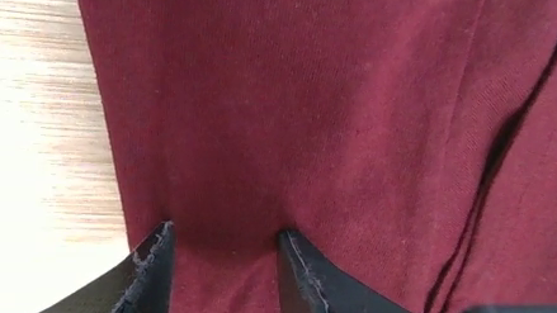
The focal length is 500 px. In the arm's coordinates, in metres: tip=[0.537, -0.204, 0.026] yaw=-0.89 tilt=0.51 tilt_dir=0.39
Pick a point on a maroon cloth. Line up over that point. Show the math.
Maroon cloth: pixel (381, 60)
Spot straight below the gripper: (228, 234)
Offset right in the picture ≈ 0.041 m
Offset up in the picture ≈ 0.052 m
Picture right, in the arm's axes = (cos(yaw), sin(yaw)) = (cos(-0.89), sin(-0.89)) = (0.629, -0.777)
Picture up, in the arm's axes = (-sin(yaw), cos(yaw)) = (0.777, 0.629)
Move = offset right × picture right + offset up × picture up = 0.041 × (0.629, -0.777) + 0.052 × (0.777, 0.629) = (0.066, 0.001) m
Target = tip + move = (0.537, -0.204) + (0.066, 0.001) = (0.603, -0.203) m
Distance to move = √(0.066² + 0.001²) = 0.066 m
Lined up to begin with (within 0.02 m)? 0.066 ≥ 0.02, so no
